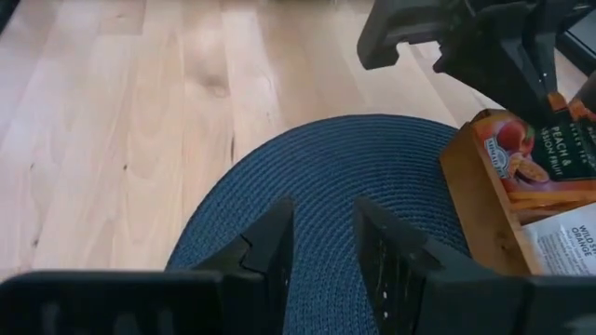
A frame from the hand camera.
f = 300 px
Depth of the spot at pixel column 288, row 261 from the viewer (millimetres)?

Looks like 88 mm.

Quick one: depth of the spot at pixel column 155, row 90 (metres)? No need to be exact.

Maybe 0.30 m.

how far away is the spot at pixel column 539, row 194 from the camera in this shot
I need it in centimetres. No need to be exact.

That's 21 cm.

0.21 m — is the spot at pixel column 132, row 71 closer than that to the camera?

No.

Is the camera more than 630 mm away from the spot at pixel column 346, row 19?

No.

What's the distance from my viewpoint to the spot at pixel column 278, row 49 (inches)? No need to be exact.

That's 14 in.

